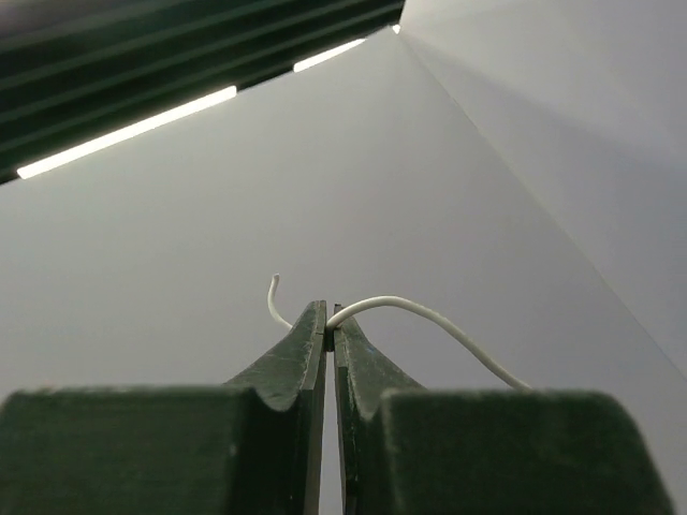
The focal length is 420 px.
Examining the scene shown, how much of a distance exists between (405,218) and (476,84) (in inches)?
10.18

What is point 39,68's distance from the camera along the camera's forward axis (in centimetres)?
162.7

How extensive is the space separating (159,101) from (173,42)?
0.34m

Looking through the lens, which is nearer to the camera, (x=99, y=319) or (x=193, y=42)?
(x=99, y=319)

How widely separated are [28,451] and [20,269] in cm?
62.1

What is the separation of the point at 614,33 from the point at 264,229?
48.8 centimetres

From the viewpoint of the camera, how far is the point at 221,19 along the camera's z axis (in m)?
1.98

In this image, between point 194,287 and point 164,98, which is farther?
point 164,98

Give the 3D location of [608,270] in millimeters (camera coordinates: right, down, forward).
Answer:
(442, 15, 674)

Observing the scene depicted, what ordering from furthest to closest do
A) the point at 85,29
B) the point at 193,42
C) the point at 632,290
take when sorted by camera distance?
the point at 193,42, the point at 85,29, the point at 632,290

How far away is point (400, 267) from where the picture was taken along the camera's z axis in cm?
63.2

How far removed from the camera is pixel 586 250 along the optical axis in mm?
688

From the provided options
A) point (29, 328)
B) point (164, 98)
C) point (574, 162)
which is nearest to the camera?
point (29, 328)

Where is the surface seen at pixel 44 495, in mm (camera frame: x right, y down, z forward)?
(-20, 16, 29)

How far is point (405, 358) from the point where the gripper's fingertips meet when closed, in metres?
0.46

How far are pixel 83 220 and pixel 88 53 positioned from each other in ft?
5.08

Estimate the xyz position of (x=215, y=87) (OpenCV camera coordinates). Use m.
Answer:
(-0.673, -0.977, 2.352)

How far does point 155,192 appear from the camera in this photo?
23.52 inches

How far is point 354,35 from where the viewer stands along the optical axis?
2.80 m

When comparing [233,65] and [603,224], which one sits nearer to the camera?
[603,224]

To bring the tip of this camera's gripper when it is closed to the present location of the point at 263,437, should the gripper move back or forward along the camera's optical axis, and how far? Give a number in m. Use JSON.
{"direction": "back", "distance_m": 0.113}

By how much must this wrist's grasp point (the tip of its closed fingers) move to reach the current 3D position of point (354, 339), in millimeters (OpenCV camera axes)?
(6, 1, -45)

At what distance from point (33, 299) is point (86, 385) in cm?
12.9

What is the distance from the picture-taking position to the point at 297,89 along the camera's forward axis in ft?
2.32

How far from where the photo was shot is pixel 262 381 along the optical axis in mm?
78

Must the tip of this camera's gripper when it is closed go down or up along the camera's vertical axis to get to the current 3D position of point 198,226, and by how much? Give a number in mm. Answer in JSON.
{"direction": "up", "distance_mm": 67}

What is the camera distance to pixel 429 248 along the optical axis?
651 mm
